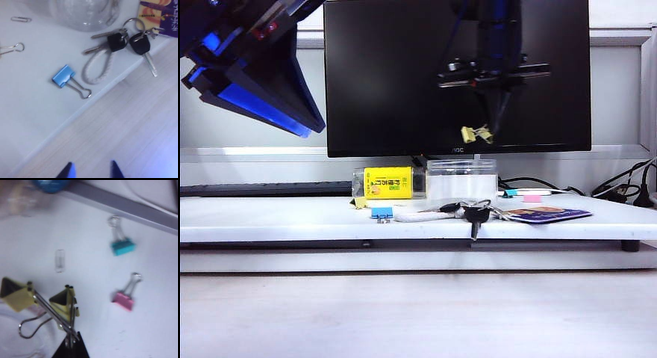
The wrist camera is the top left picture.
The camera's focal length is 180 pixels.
Compute the displacement from the fingertips to the box seen at 84,15 in the end-effector frame. In mm, please. left: 30 millimeters, up: 54 millimeters, forward: 216 millimeters
